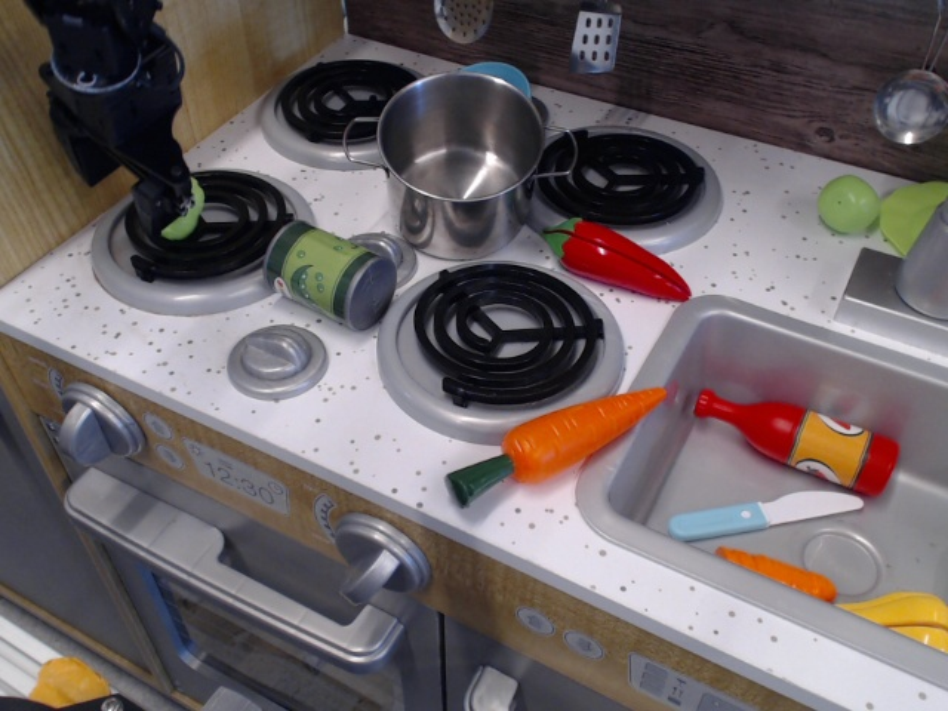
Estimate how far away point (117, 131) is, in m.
0.446
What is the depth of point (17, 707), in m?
0.258
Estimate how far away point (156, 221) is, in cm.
48.6
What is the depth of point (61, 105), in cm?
47.6
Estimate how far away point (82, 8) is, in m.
0.390
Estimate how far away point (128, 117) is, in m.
0.446
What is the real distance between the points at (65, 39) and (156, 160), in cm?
7.5
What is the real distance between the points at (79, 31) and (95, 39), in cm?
0.7
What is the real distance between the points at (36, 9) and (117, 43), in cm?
3.5
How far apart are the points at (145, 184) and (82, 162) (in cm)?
6.8
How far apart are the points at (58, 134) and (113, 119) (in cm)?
7.2
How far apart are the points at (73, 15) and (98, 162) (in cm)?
14.2
